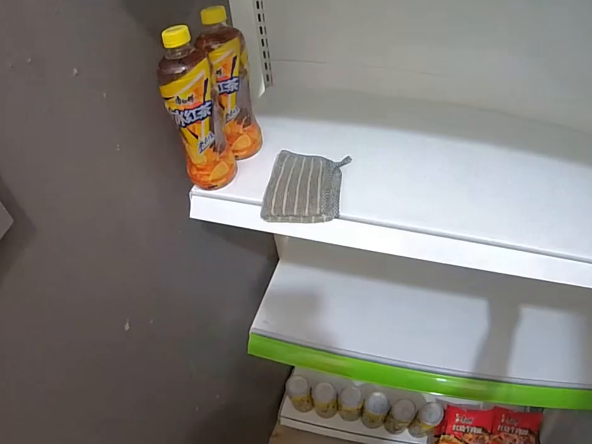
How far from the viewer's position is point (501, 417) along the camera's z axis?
42.13 inches

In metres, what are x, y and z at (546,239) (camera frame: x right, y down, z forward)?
(0.310, 0.022, 0.405)

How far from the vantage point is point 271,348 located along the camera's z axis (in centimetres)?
82.3

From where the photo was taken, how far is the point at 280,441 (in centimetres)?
128.0

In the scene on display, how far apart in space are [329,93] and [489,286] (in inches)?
23.77

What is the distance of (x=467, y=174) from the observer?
474 mm

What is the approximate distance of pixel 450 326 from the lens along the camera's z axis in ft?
2.579

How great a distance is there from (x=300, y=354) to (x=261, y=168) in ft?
1.510

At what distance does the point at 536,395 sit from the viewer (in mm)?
674

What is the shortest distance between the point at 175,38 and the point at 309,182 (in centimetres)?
24.0

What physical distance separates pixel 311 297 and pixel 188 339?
334mm

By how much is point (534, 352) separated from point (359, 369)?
0.410 meters

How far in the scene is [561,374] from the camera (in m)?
0.674

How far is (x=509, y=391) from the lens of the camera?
2.232 ft

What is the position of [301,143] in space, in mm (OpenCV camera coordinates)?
(7, -116, 563)

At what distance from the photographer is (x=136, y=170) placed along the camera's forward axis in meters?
0.450

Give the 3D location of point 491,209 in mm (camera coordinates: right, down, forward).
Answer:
(245, -16, 441)
